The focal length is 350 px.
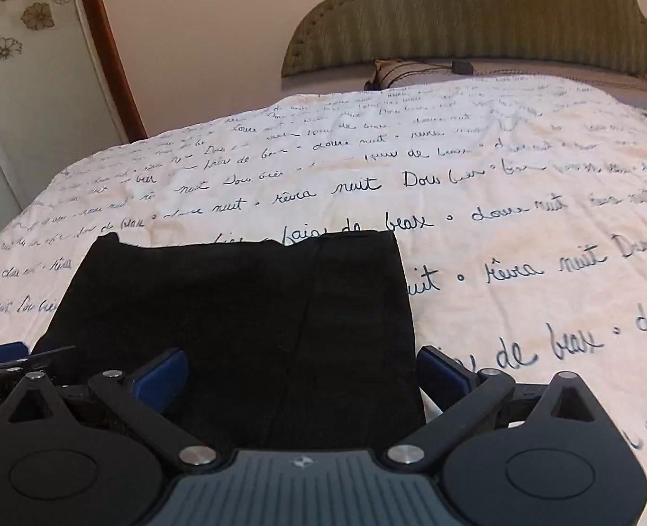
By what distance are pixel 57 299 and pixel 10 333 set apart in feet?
0.223

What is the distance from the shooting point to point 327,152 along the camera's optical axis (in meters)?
0.403

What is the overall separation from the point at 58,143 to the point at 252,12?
0.925m

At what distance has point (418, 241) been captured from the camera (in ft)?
0.801

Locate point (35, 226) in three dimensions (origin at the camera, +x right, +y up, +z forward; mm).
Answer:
(-476, 65, 445)

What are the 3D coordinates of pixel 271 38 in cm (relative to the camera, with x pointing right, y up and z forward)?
(-20.5, 93.1, 124.9)

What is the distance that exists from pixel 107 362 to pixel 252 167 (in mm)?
301

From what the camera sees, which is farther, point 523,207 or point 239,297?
point 523,207

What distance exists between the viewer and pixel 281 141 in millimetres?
464

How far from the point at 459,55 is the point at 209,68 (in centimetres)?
105.3

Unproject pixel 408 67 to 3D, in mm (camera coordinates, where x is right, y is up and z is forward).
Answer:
(293, 661, 1049)

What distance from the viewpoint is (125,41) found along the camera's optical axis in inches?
48.08

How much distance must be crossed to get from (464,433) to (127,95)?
5.943 feet

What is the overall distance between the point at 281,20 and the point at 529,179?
52.74 inches

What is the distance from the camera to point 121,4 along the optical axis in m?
1.099

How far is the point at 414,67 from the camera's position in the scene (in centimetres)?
103.4

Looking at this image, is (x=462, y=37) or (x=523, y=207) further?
(x=462, y=37)

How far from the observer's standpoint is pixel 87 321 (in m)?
0.209

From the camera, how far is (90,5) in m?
1.035

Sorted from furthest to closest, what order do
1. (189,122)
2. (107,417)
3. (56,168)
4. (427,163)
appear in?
(189,122) → (56,168) → (427,163) → (107,417)

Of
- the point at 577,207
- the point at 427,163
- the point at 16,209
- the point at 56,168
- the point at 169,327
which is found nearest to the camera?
the point at 169,327

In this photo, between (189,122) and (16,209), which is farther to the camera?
(189,122)

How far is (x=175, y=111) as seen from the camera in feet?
4.798
